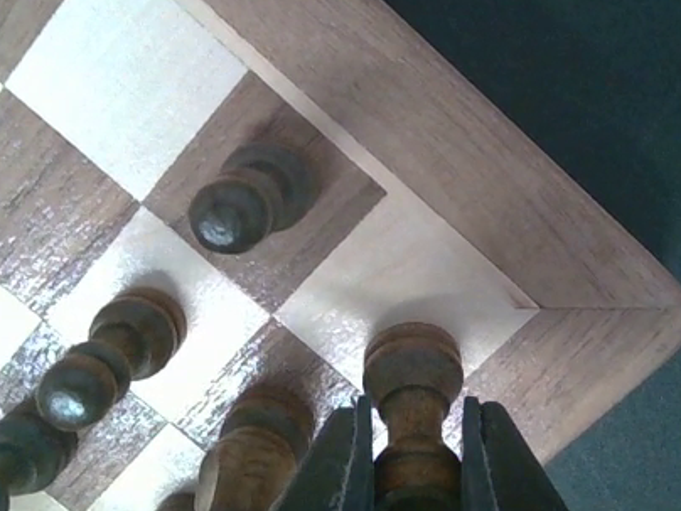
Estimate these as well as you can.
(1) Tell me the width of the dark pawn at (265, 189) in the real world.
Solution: The dark pawn at (265, 189) is roughly 1.2 centimeters across.
